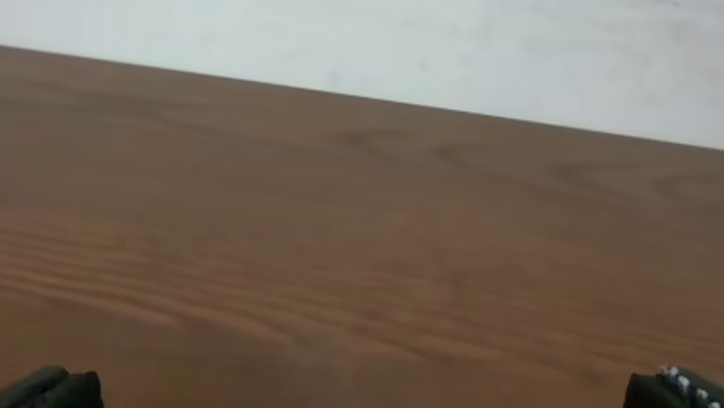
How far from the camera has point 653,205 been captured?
496mm

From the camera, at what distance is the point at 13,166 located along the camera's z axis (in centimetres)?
43.1

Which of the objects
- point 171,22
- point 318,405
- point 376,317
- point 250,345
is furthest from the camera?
point 171,22

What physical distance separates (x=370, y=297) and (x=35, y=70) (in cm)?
43.3

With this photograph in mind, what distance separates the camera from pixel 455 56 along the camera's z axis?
58.4cm

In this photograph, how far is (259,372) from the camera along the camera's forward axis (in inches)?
11.92

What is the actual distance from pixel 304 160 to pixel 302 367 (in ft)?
0.72

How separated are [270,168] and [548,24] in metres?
0.31

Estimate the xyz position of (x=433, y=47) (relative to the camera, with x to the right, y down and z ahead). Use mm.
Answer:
(72, -156, 581)

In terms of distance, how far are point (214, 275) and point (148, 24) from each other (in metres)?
0.35

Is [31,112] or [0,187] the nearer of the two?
[0,187]

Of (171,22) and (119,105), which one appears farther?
(171,22)

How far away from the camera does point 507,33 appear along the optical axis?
1.863 ft

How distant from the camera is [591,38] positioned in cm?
56.4

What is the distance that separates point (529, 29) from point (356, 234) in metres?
0.29

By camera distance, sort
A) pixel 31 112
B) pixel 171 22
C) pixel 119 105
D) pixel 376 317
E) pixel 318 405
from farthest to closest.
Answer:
1. pixel 171 22
2. pixel 119 105
3. pixel 31 112
4. pixel 376 317
5. pixel 318 405

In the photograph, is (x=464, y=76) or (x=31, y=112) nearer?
(x=31, y=112)

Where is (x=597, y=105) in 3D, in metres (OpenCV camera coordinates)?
(0.243, -0.102, 0.598)

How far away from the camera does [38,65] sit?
1.920ft

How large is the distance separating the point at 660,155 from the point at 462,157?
21.8 cm

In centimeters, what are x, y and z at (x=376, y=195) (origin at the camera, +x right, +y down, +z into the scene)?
(1.1, -0.7, 46.0)

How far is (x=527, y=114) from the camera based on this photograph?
0.61 metres

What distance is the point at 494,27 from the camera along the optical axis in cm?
56.6
